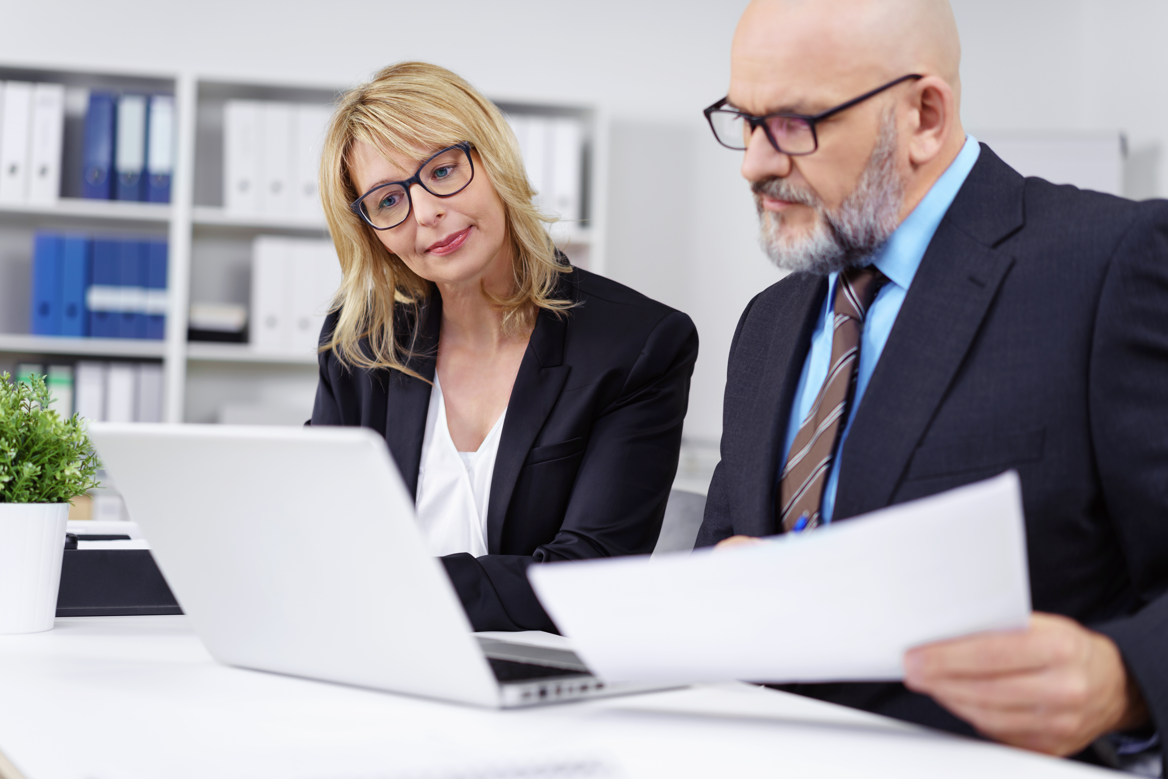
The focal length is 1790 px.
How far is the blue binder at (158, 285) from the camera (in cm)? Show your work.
Endpoints: (157, 240), (156, 339)
True span ≈ 29.3 cm
Span in pixels = √((157 - 156)² + (339 - 240)²) = 99 px
Distance = focal length × true span / span in pixels = 1790 × 29.3 / 99 = 529.8 cm
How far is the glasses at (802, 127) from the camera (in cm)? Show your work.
Endpoints: (711, 104), (921, 77)
True span ≈ 17.8 cm
Span in pixels = √((921 - 711)² + (104 - 77)²) = 212 px
Distance = focal length × true span / span in pixels = 1790 × 17.8 / 212 = 150.3 cm
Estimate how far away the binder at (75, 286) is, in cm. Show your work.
Endpoints: (76, 236), (74, 336)
True span ≈ 29.3 cm
Span in pixels = √((76 - 74)² + (336 - 236)²) = 100 px
Distance = focal length × true span / span in pixels = 1790 × 29.3 / 100 = 524.5 cm
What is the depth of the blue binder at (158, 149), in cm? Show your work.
Endpoints: (162, 95), (158, 202)
True span ≈ 31.7 cm
Span in pixels = √((162 - 158)² + (202 - 95)²) = 107 px
Distance = focal length × true span / span in pixels = 1790 × 31.7 / 107 = 530.3 cm
